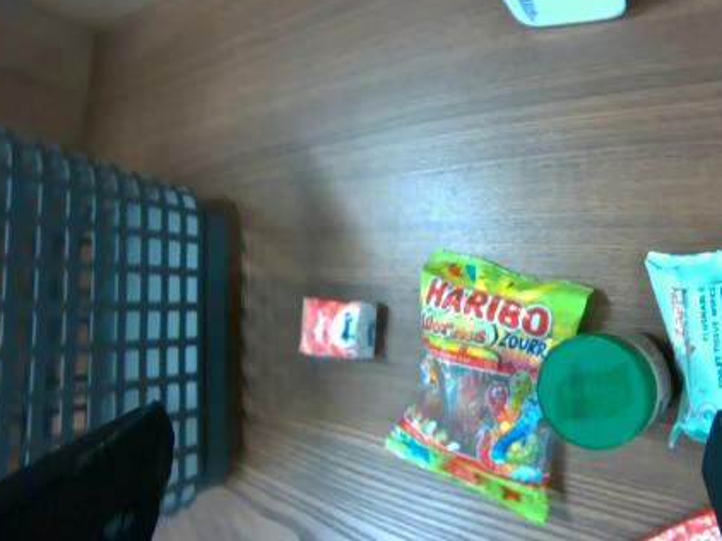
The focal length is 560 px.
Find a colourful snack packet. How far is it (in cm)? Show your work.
Pixel: (471, 432)
Opposite edges: (465, 485), (509, 271)
Size in pixels = √((509 - 465)² + (485 - 271)²) = 218 px
Physical size ≈ 16.7 cm
Depth = focal length × physical size / size in pixels = 560 × 16.7 / 218 = 42.9 cm
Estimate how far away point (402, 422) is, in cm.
46.1
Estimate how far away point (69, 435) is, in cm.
46.3
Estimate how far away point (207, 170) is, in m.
0.689
